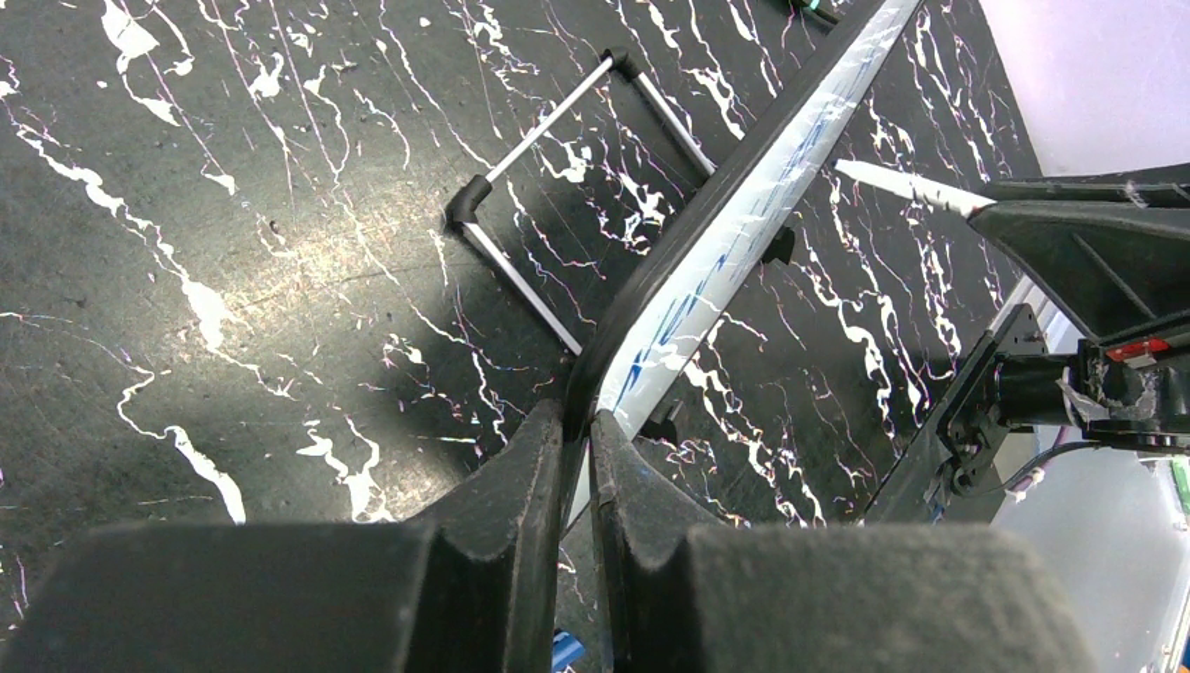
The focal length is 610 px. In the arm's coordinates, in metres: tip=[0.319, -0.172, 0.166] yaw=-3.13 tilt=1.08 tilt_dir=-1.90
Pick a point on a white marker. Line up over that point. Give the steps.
White marker: at (907, 185)
Where the gripper would land: (402, 410)
Offset right in the picture ≈ 0.184 m
Offset up in the picture ≈ 0.102 m
Picture right, in the arm's axes = (cos(yaw), sin(yaw)) = (cos(-3.13), sin(-3.13)) = (-1.000, -0.012)
Picture up, in the arm's axes = (-sin(yaw), cos(yaw)) = (0.012, -1.000)
Move = offset right × picture right + offset up × picture up = 0.184 × (-1.000, -0.012) + 0.102 × (0.012, -1.000) = (-0.183, -0.104) m
Goal = tip + move = (0.319, -0.172) + (-0.183, -0.104) = (0.136, -0.276) m
Distance to move = √((-0.183)² + (-0.104)²) = 0.210 m
Lined up already (within 0.02 m)? 0.210 ≥ 0.02, so no
